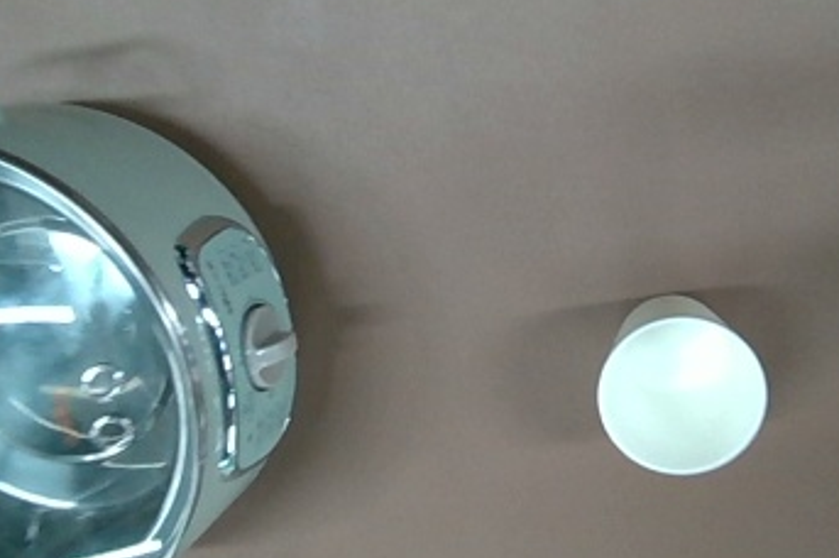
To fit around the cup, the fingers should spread 78mm.
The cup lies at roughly 442mm from the camera.
